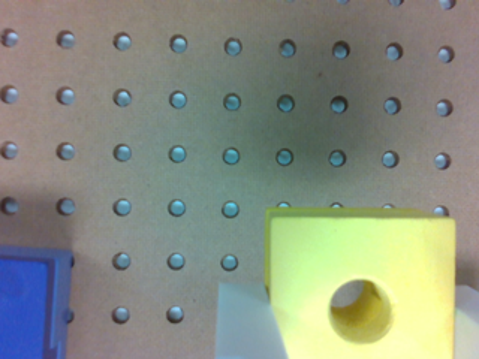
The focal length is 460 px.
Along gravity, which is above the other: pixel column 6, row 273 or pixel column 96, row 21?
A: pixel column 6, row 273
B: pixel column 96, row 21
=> A
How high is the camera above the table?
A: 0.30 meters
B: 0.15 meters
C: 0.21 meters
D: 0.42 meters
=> C
